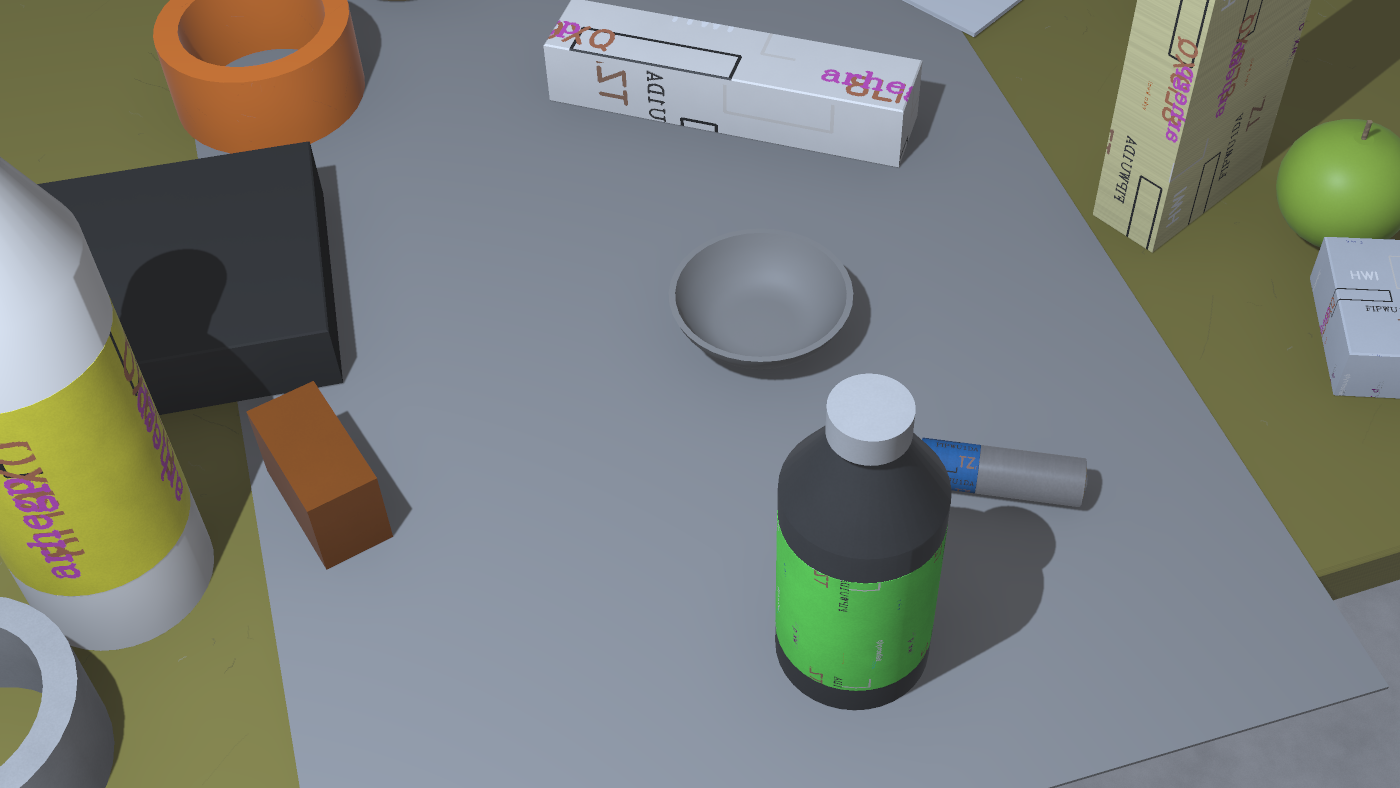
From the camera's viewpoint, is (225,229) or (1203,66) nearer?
(1203,66)

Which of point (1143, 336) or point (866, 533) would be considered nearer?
point (866, 533)

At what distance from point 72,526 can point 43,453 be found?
4.2cm

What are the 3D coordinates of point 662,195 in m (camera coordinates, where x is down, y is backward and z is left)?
(-0.100, -0.860, 0.019)

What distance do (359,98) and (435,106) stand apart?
0.041m

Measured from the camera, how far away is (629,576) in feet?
2.328

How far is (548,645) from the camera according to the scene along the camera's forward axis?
68.9 centimetres

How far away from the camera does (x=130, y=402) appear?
625 mm

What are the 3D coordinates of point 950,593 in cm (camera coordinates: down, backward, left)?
(8.2, -70.0, -10.3)

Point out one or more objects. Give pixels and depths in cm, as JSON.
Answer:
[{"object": "bottle", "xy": [859, 549], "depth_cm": 58.7}]

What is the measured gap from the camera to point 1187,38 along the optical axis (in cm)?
73.6

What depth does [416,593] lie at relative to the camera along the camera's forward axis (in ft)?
2.319

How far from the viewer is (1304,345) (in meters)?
0.786

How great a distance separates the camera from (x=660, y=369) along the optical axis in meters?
0.784

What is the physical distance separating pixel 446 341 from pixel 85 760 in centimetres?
25.5

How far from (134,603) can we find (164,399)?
0.396ft

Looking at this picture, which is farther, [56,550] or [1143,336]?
[1143,336]

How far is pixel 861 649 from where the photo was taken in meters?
0.632
